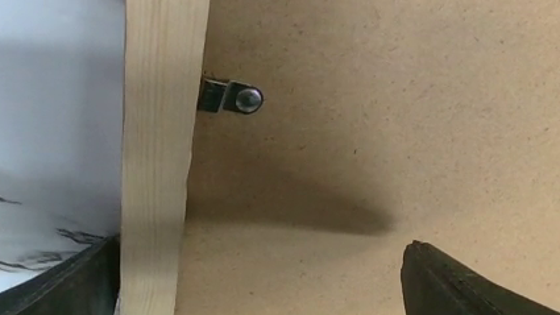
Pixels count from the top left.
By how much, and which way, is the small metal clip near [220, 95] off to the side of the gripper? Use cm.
Left: 1.0 cm.
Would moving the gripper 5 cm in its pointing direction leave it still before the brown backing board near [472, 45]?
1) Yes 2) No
2)
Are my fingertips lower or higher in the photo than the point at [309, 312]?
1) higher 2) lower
1)
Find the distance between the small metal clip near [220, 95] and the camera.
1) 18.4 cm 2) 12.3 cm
2)
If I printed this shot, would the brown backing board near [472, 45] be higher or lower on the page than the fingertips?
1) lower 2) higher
2)
